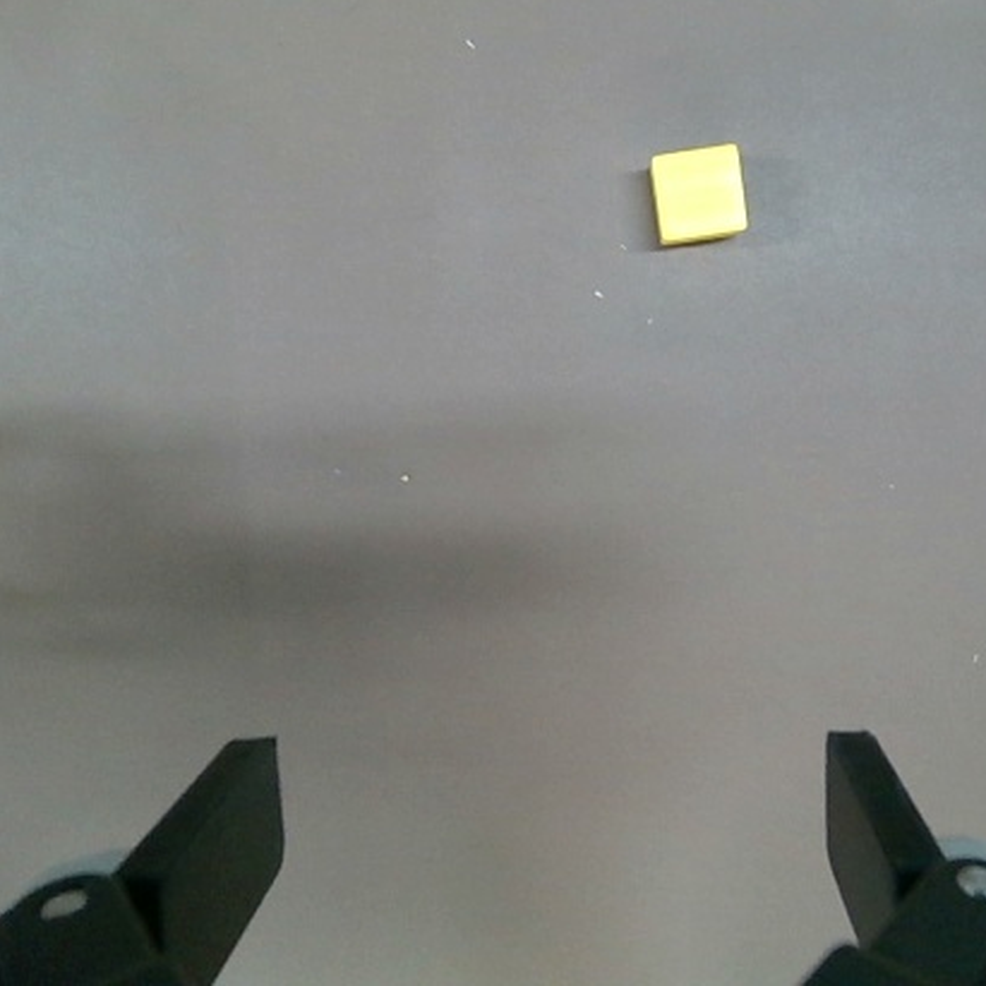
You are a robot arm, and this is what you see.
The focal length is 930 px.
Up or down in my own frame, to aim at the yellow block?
For the jaws to point directly at the yellow block, the camera frame direction is up.
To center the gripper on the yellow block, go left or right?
For alignment with the yellow block, the direction of travel is right.
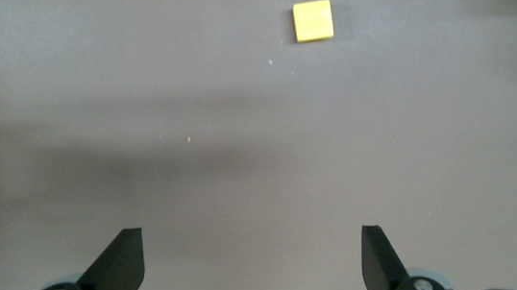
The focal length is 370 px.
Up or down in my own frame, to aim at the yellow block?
For the jaws to point directly at the yellow block, the camera frame direction is up.
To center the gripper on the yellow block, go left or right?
For alignment with the yellow block, the direction of travel is right.
